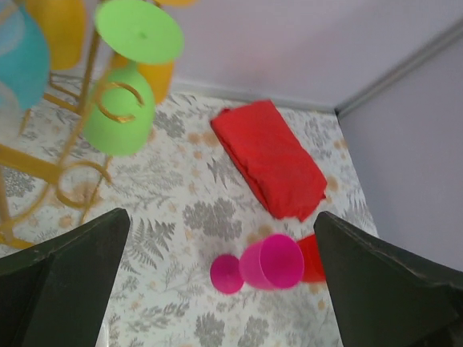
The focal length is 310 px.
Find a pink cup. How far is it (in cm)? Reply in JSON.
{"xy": [272, 262], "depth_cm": 52.3}
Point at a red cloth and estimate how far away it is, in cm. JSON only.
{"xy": [284, 178], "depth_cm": 70.8}
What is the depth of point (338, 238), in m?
0.119
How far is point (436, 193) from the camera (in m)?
0.782
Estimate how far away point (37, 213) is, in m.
0.478
